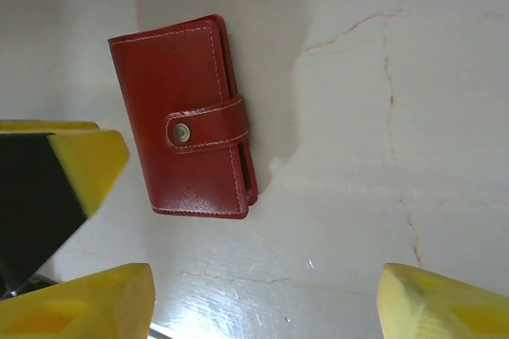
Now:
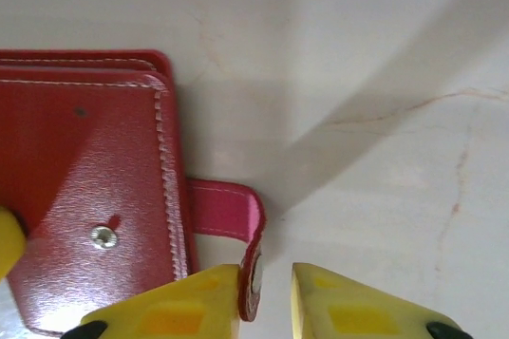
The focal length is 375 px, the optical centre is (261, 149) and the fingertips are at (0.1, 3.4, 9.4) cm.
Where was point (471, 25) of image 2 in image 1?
out of view
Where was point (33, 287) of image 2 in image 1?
[154, 178]
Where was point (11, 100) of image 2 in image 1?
[143, 50]
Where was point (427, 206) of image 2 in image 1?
[373, 101]
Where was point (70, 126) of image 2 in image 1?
[167, 61]
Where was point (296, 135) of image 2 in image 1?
[286, 61]
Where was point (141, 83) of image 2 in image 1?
[202, 26]
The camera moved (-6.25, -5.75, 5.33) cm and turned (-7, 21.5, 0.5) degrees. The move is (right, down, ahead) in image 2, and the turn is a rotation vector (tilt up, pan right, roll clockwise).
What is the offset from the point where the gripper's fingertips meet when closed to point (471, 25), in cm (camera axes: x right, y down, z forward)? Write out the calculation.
Same point in image 1: out of view, so can't triangulate
Estimated depth: about 8.7 cm
Right of the camera = (x - centre x) * depth / focal length = (471 - 261) * 8.7 / 375 = 4.9 cm
Down from the camera = (y - centre y) * depth / focal length = (25 - 149) * 8.7 / 375 = -2.9 cm
Offset = (right, down, depth) - fingertips = (4.9, -2.9, 8.7) - (0.1, 3.4, 9.4) = (4.8, -6.3, -0.7) cm
Between the fingers? no
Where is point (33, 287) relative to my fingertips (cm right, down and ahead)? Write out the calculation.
Same point in image 1: (154, 178)
Lens distortion: small
Without the rotation = (154, 178) rotated by (7, -21.5, -0.5) degrees = (-25, 135)
Shift in y = 135 - 287 = -152 px
Pixels from centre = 135 - 149 = -14 px
Depth = (focal length * move down - pixels from centre * move ahead) / shift = (375 * (-5.75) - (-14) * 5.33) / (-152) = (-2156.25 - (-74.62)) / (-152) = -2081.63 / (-152) = 13.7 cm
Right of the camera: about -8.4 cm
Down from the camera: about 5.2 cm
Offset = (right, down, depth) - fingertips = (-8.4, 5.2, 13.7) - (0.1, 3.4, 9.4) = (-8.5, 1.8, 4.3) cm
Between the fingers? no
